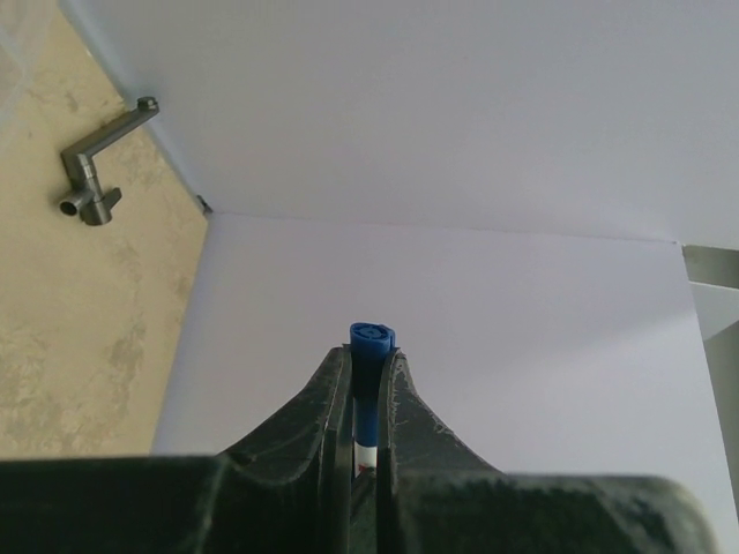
Give the pixel coordinates of a blue cap.
=> (370, 339)
what depth is the point at (412, 347) at
(in centimetres)
=> ~87 centimeters
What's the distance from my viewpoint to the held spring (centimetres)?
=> This photo doesn't show any held spring.
Find a can and give the pixel.
=> This photo doesn't show any can.
